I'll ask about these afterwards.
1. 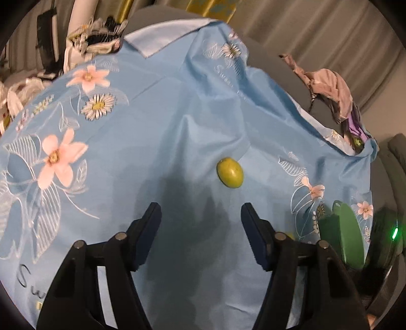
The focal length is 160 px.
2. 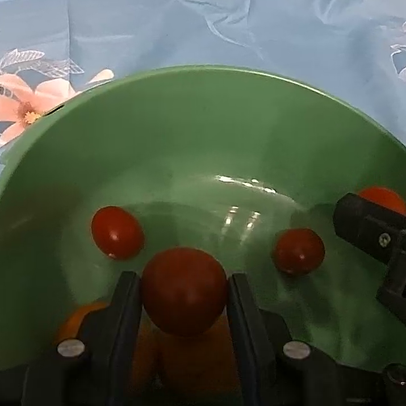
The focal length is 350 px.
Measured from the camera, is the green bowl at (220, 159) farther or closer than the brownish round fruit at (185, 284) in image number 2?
farther
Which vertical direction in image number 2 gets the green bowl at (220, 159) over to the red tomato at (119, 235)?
down
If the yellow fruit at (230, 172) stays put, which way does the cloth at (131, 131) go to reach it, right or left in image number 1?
right
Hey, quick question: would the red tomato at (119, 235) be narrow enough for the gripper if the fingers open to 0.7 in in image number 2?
nope
